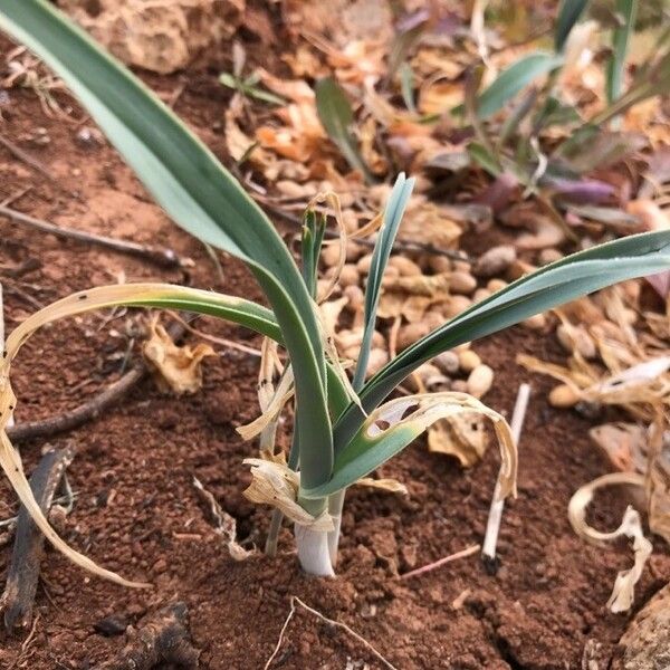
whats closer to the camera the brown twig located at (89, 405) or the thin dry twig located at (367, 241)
Should be the brown twig.

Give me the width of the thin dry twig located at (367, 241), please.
0.3 centimetres, roughly.

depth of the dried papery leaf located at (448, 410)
38.9 centimetres.

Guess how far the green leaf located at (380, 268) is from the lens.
Maybe 40.5 centimetres.

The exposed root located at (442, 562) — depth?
I'd estimate 47.9 centimetres.

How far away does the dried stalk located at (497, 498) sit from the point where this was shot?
The depth is 45.8 centimetres.

